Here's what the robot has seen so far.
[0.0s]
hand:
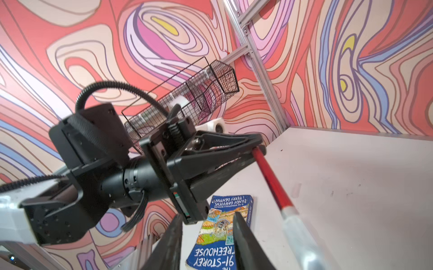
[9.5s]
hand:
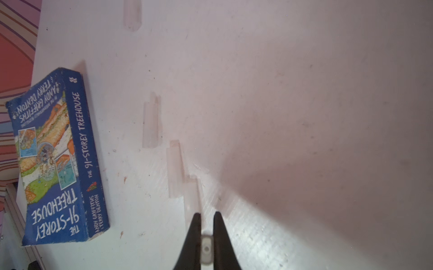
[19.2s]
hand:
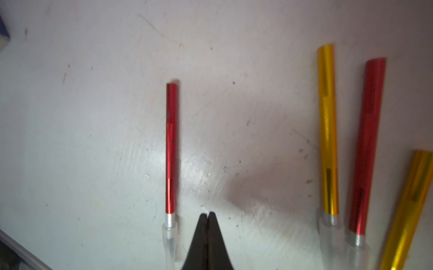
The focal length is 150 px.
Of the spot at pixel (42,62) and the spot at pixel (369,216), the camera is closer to the spot at pixel (369,216).
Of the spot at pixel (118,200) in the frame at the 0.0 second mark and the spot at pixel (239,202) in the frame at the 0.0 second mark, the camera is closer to the spot at pixel (118,200) in the frame at the 0.0 second mark.
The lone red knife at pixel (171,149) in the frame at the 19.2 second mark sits 11.9 centimeters from the camera.
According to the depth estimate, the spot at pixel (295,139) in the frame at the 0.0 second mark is 58.3 centimeters from the camera.
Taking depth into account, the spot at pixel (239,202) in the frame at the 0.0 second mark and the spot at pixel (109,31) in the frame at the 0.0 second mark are 66.6 centimeters apart.
